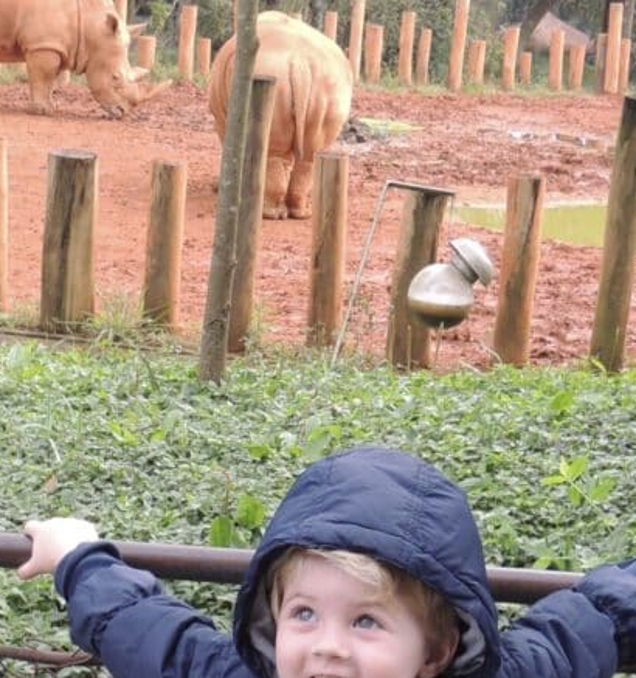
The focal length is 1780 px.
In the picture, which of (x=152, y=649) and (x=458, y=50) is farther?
(x=458, y=50)

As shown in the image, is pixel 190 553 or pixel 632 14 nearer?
pixel 190 553

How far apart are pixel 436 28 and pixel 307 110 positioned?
11.9 m

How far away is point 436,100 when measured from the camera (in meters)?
17.8

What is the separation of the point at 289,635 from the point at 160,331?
6.32 m

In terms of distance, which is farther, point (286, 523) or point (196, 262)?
point (196, 262)

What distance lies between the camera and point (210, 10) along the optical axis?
23455 mm

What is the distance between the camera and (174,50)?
23.6m

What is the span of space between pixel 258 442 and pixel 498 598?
324cm

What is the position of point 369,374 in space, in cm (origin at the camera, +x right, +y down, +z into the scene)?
(21, 15, 721)

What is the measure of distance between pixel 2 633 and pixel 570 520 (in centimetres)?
153

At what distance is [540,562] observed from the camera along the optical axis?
170 inches

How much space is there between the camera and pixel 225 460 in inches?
213

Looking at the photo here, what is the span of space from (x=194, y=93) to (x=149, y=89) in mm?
1442

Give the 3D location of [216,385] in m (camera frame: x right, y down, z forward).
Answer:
(-0.37, 0.17, 6.53)

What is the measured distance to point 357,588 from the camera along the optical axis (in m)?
1.89

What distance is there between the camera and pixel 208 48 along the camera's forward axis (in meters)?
17.7

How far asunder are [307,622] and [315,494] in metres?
0.14

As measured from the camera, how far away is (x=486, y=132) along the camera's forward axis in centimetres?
1608

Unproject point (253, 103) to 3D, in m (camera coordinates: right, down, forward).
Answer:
(-0.30, -1.09, 8.29)

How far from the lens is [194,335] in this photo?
8.40 m

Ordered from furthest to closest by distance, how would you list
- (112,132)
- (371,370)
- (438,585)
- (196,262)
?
1. (112,132)
2. (196,262)
3. (371,370)
4. (438,585)

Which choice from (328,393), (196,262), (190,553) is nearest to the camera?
(190,553)
